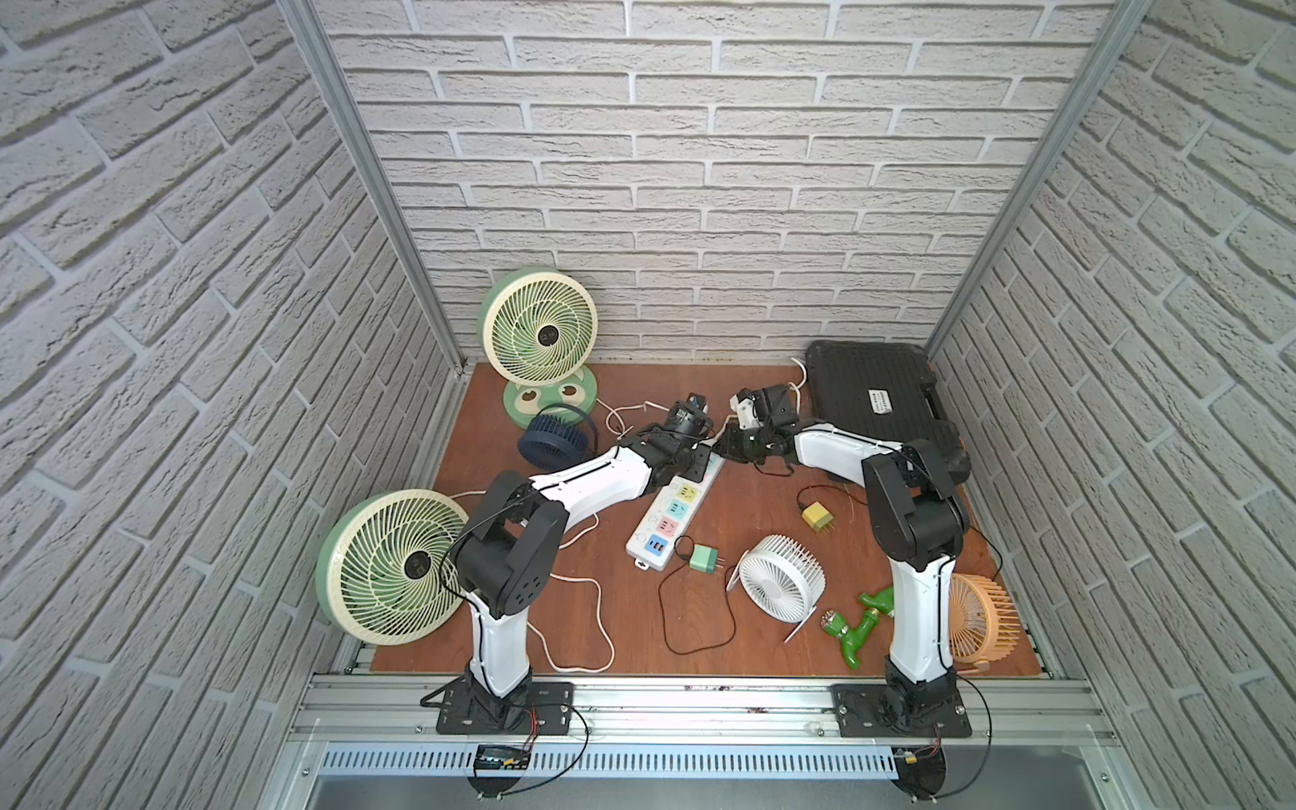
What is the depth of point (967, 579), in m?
0.762
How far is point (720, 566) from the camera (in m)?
0.888
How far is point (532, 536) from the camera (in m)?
0.492
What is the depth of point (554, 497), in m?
0.524
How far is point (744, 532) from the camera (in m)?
0.951
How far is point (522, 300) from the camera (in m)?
0.895
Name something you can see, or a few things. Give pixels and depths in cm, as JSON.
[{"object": "green fan at back", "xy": [538, 325], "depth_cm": 93.0}, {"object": "white desk fan", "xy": [781, 578], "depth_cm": 76.7}]
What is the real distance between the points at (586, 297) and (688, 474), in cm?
40.9
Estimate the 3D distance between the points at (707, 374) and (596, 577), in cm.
56.2
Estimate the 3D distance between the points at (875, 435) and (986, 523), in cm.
30.5
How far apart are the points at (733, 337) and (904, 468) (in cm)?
66.3
